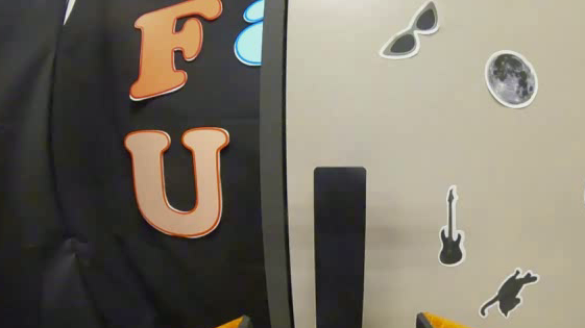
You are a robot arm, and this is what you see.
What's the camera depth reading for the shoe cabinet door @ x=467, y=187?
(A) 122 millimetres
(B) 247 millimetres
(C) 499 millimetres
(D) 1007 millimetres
B

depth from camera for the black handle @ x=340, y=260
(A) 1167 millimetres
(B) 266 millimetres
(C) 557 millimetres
B

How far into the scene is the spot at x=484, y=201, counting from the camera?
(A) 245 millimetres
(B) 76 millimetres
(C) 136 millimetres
A

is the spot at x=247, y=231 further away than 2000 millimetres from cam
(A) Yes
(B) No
B

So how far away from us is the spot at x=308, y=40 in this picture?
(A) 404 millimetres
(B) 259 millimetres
B

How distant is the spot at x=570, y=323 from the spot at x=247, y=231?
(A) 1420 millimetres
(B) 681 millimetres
B

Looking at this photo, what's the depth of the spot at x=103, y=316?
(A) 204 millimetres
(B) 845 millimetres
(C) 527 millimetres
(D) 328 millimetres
B

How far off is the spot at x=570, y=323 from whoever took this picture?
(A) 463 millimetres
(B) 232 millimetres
B

